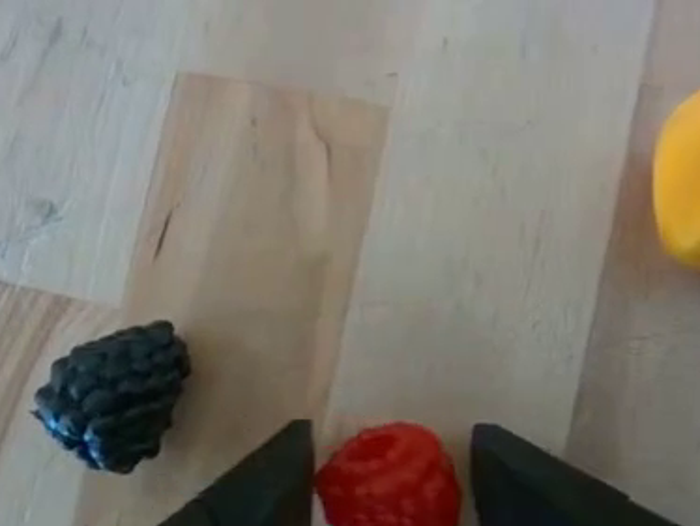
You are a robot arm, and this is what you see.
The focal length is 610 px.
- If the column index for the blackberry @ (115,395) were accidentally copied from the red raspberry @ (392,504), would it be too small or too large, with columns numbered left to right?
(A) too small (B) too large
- B
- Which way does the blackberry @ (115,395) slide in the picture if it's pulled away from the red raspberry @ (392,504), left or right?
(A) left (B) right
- A
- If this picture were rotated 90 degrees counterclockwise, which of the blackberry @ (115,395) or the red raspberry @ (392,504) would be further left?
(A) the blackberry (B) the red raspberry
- A
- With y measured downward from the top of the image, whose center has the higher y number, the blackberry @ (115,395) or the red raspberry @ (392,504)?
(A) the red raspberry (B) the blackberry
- A
